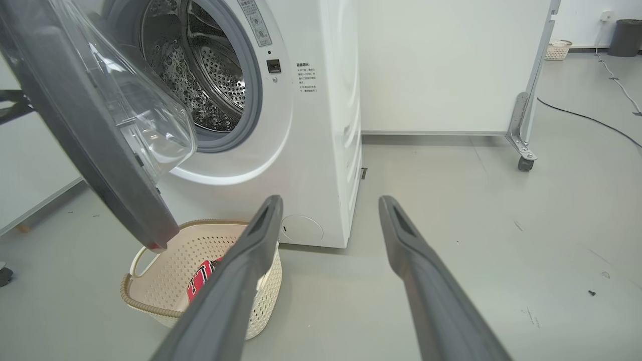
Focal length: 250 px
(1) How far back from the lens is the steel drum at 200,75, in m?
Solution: Looks like 0.873 m.
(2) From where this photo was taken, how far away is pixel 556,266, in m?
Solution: Looks like 0.563 m.
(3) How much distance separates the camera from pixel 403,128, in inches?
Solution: I'd estimate 42.3 in.
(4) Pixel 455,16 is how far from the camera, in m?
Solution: Depth: 0.792 m.
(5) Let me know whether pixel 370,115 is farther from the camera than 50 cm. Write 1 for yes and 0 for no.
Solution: 1
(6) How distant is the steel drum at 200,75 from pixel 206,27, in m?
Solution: Best guess: 0.160 m.
